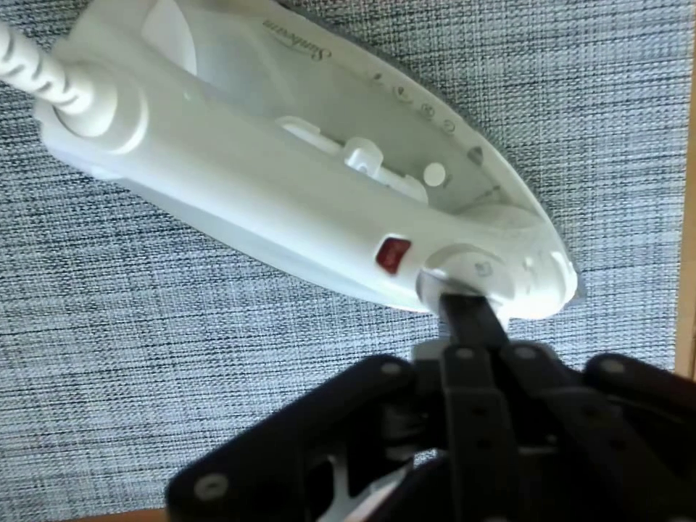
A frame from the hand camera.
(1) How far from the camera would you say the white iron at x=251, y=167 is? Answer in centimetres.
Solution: approx. 15 cm
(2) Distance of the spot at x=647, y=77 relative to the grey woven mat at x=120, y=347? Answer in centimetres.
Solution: approx. 31 cm
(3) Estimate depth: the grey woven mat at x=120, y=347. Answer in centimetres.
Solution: approx. 30 cm
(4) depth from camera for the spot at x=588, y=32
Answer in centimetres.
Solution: approx. 24 cm
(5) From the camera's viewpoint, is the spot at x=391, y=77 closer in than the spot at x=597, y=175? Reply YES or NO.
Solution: YES
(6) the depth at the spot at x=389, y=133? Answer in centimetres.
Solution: approx. 23 cm
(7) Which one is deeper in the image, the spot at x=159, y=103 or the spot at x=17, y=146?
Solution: the spot at x=17, y=146
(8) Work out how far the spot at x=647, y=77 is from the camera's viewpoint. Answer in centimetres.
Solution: approx. 25 cm
